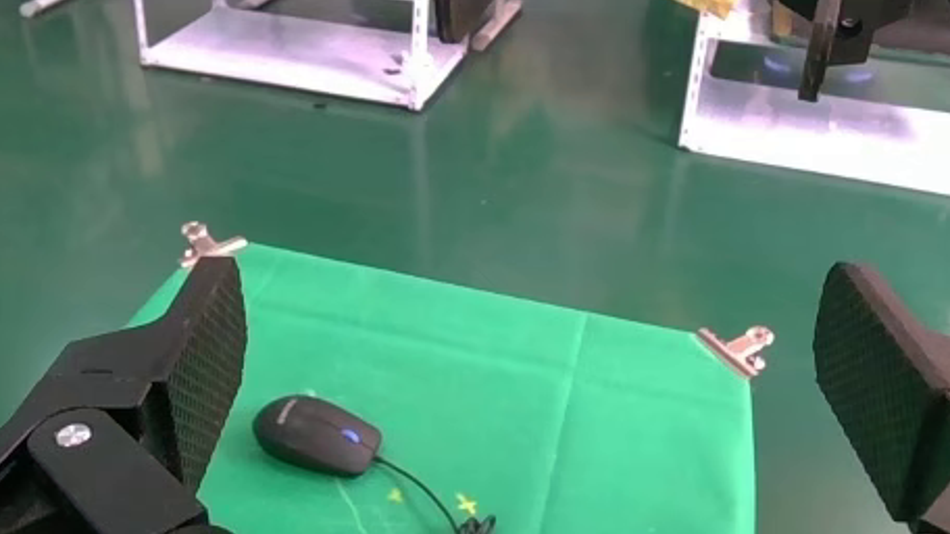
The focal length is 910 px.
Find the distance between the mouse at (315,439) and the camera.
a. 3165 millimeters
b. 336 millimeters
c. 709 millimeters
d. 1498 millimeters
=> c
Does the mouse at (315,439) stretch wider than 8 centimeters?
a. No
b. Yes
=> a
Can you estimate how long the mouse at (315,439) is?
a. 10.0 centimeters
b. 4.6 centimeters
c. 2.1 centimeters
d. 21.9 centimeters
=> a
